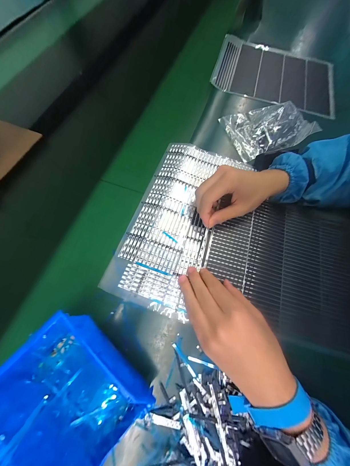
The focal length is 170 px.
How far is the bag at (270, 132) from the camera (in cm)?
37.1
